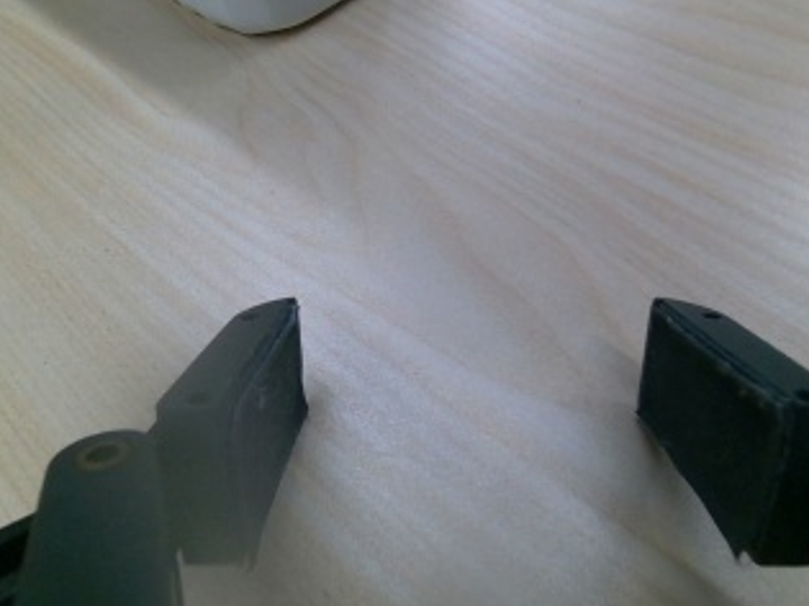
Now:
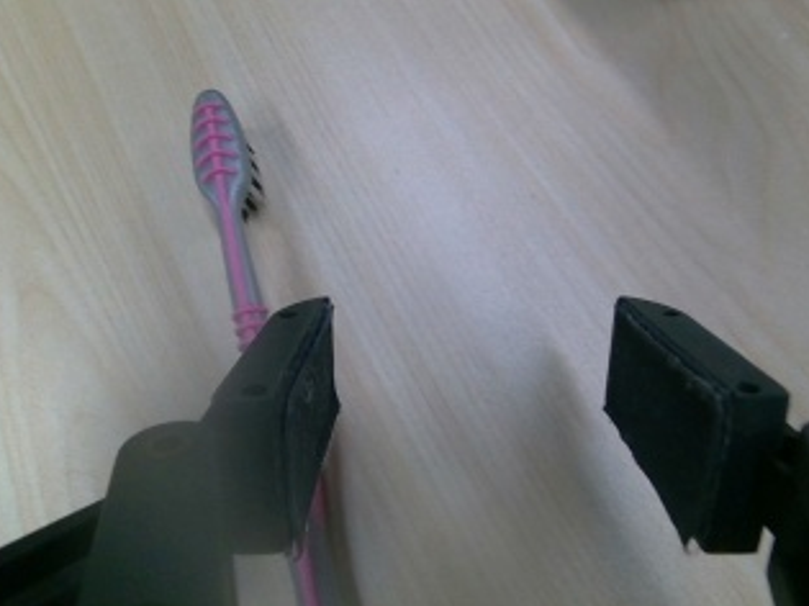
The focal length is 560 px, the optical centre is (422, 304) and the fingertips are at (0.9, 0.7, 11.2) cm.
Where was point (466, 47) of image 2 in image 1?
[38, 135]
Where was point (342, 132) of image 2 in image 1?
out of view
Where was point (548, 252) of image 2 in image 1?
[123, 300]
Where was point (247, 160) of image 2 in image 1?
out of view
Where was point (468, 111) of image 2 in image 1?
[36, 189]
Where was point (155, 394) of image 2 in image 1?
out of view
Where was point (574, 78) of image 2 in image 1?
[152, 135]
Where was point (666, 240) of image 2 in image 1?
[256, 252]
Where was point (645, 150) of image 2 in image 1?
[229, 178]
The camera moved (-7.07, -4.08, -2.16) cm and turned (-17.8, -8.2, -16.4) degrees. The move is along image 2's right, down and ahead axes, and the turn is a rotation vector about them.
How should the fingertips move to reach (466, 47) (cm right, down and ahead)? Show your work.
In image 1: (38, 135)
Lens distortion: small
With the camera's turn undone = (38, 135) rotated by (17.8, 8.2, 16.4) degrees = (181, -164)
Shift in x = 181 - 466 = -285 px
Pixels from centre = 181 - 422 = -241 px
Depth = (focal length * move right - pixels from centre * move ahead) / shift = (560 * (-7.07) - (-241) * (-2.16)) / (-285) = (-3959.2 - 520.56) / (-285) = -4479.76 / (-285) = 15.7 cm
Right of the camera = (x - centre x) * depth / focal length = (466 - 422) * 15.7 / 560 = 1.2 cm
Down from the camera = (y - centre y) * depth / focal length = (47 - 304) * 15.7 / 560 = -7.2 cm
Offset = (right, down, depth) - fingertips = (1.2, -7.2, 15.7) - (0.9, 0.7, 11.2) = (0.3, -7.9, 4.5) cm
Between the fingers? no
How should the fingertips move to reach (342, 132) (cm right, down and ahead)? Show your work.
In image 1: out of view, so can't triangulate
Estimated depth: about 15.1 cm
Right of the camera = (x - centre x) * depth / focal length = (342 - 422) * 15.1 / 560 = -2.2 cm
Down from the camera = (y - centre y) * depth / focal length = (132 - 304) * 15.1 / 560 = -4.6 cm
Offset = (right, down, depth) - fingertips = (-2.2, -4.6, 15.1) - (0.9, 0.7, 11.2) = (-3.1, -5.3, 3.9) cm
Between the fingers? no
